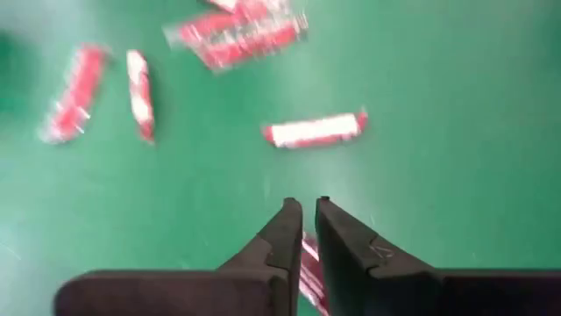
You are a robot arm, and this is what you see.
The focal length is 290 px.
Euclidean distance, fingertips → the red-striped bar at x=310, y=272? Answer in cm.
9.7
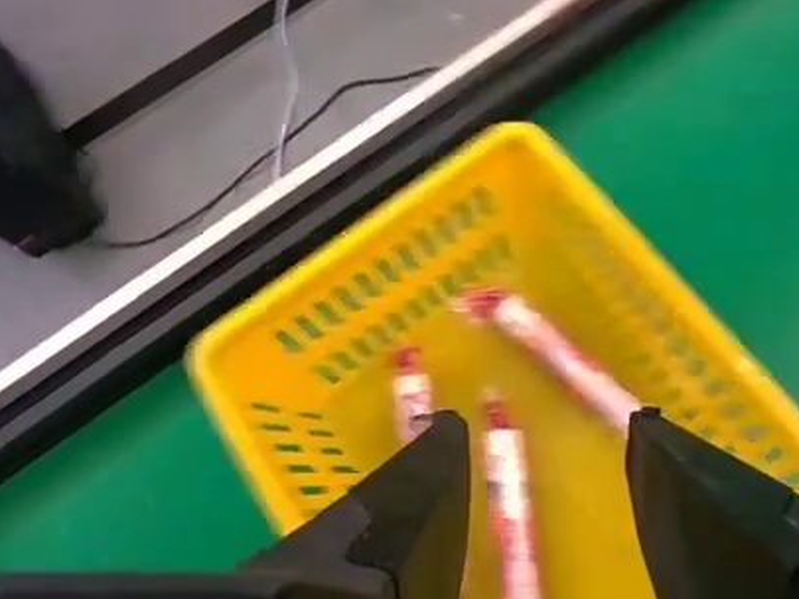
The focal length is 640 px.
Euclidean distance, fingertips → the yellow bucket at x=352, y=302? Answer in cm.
9.7
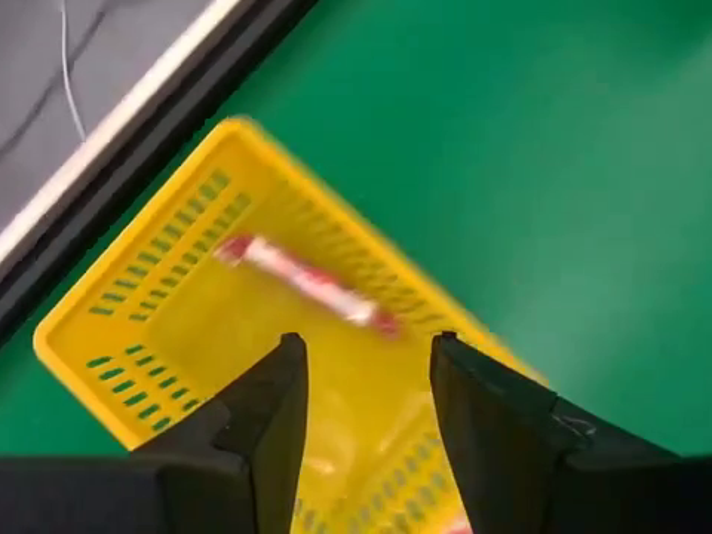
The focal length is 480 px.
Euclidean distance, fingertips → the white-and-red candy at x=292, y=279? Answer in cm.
10.5
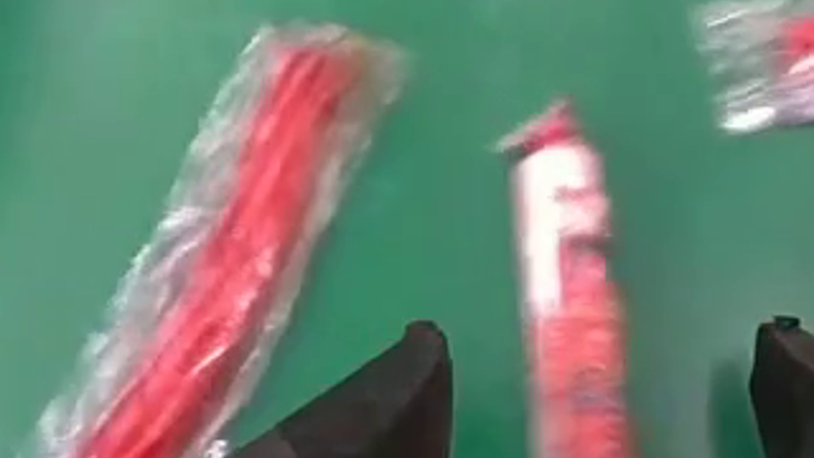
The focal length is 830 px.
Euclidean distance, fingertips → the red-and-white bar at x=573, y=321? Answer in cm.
0.8
